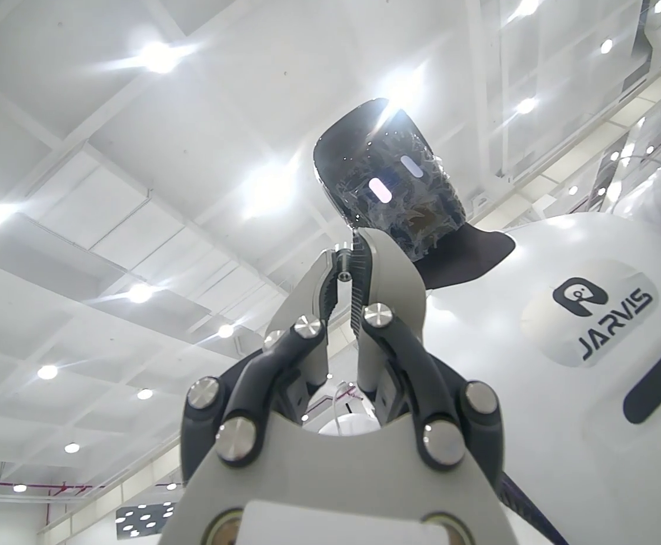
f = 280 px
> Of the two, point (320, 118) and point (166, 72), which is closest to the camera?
Point (166, 72)
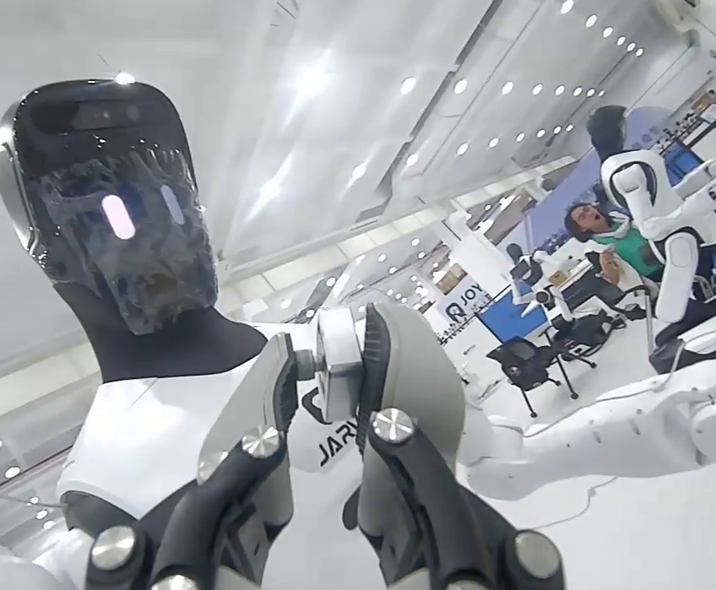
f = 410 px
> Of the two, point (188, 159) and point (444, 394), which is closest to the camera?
Point (444, 394)
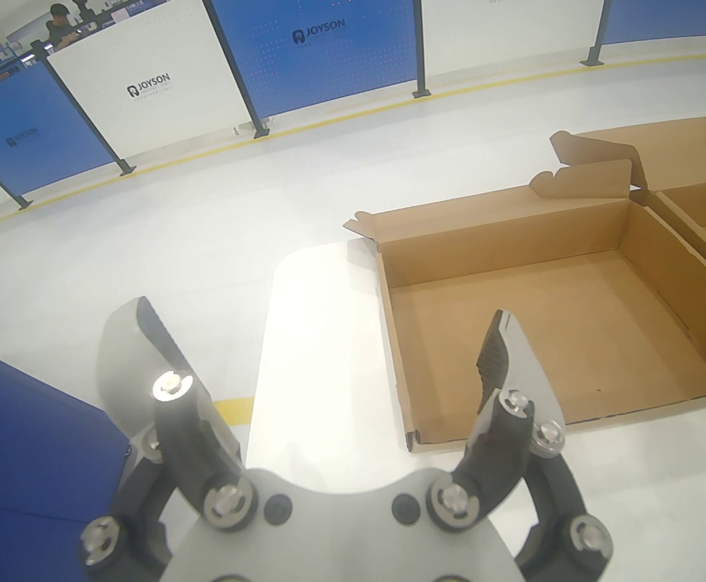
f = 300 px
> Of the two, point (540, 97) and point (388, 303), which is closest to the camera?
Point (388, 303)
